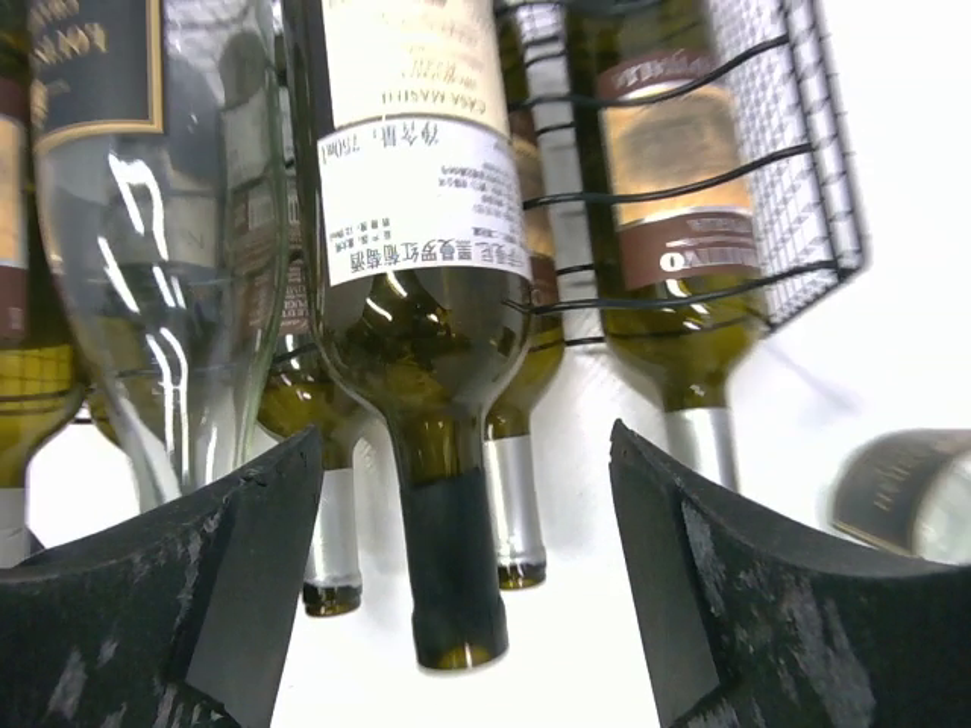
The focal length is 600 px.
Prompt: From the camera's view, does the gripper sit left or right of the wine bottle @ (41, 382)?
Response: Right

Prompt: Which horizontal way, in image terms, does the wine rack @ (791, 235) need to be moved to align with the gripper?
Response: Left

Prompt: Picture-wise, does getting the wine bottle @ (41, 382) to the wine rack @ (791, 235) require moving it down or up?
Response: Up

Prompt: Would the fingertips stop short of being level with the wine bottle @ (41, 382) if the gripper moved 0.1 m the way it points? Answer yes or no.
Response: No

